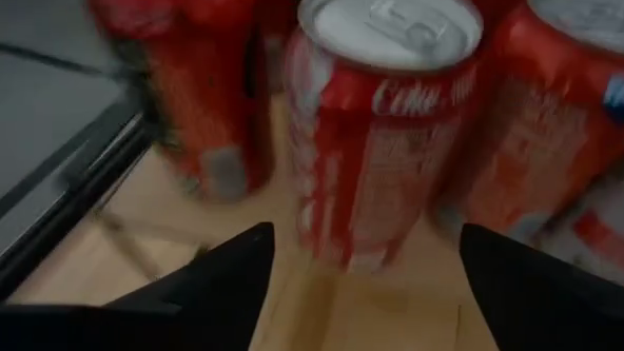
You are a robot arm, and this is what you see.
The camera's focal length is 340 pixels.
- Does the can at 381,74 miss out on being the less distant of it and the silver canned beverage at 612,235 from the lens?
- No.
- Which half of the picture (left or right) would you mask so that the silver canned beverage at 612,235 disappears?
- Right.
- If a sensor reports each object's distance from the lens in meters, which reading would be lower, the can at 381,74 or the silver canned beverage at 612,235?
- The can.
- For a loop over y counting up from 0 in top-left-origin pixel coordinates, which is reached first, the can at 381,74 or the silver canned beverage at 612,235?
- The can.
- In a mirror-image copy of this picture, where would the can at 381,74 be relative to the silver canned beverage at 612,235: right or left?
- Right.
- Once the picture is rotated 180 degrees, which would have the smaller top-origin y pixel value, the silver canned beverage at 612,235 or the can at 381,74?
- The silver canned beverage.
